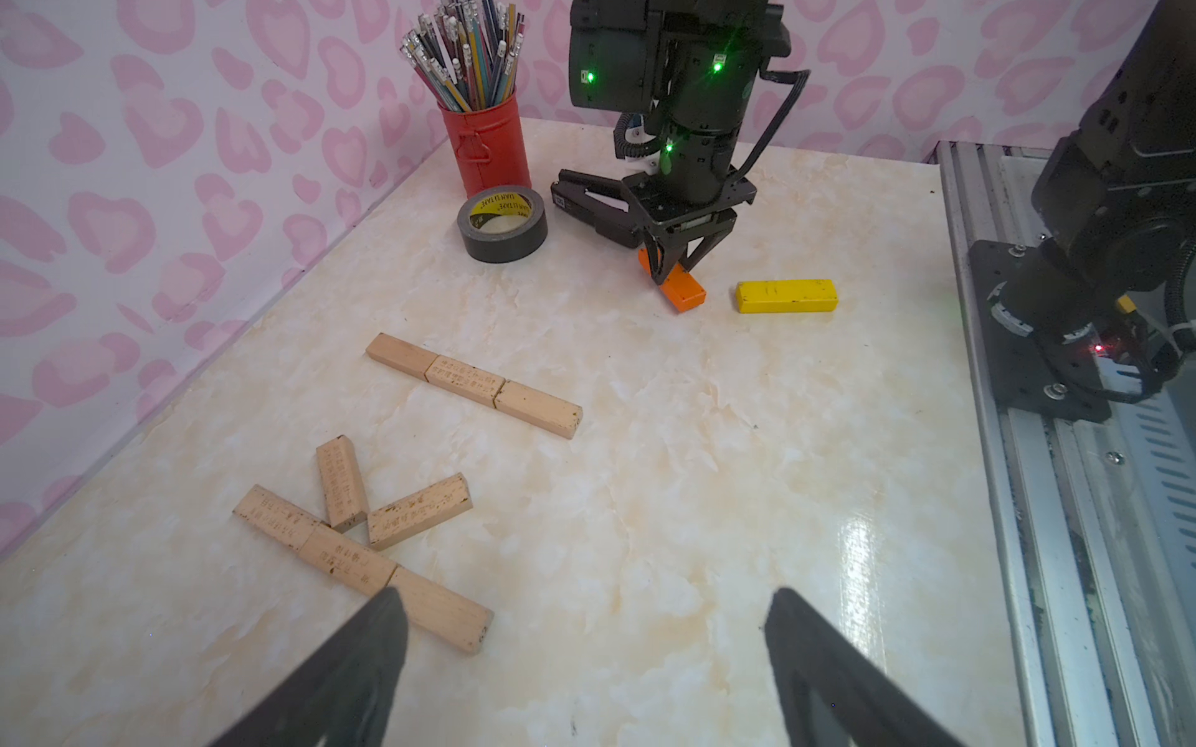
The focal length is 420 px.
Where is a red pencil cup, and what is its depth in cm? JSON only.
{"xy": [483, 133], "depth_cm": 48.0}
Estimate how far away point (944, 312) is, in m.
0.401
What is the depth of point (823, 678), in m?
0.073
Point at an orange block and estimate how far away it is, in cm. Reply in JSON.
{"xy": [683, 289], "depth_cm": 41.5}
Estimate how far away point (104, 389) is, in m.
0.398
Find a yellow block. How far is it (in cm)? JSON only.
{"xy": [770, 297], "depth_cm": 40.7}
